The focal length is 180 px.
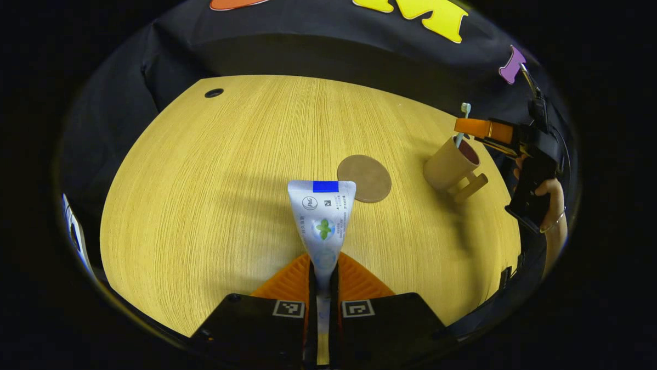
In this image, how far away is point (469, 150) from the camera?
10.20 inches

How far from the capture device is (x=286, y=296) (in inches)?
3.10

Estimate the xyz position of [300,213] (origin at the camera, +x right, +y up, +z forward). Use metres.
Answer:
(-0.017, -0.020, 0.105)

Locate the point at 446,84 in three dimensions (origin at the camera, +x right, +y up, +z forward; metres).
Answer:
(0.439, 0.417, 0.425)

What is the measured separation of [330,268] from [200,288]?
0.177m

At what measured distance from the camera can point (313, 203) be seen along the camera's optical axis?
0.106m

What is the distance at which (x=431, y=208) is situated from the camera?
0.268 metres

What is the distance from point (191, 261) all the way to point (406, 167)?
38.7 cm

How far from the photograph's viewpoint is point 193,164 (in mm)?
212

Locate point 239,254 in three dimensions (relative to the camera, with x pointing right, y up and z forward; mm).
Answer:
(-103, -93, 170)

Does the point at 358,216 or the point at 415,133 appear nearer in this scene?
the point at 358,216

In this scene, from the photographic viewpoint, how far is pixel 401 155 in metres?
0.324

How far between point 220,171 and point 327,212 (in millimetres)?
200

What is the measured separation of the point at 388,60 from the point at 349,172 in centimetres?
45.9

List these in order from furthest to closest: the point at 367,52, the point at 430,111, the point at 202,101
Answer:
1. the point at 430,111
2. the point at 367,52
3. the point at 202,101

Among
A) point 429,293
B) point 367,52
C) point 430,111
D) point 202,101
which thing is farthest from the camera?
point 430,111

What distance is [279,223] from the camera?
0.670ft

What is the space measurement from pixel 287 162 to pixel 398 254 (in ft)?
0.734

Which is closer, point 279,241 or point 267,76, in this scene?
point 279,241

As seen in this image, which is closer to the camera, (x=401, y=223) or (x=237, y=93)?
(x=401, y=223)

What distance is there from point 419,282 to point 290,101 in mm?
465

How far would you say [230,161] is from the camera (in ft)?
0.767

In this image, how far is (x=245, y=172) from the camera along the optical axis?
0.755 feet
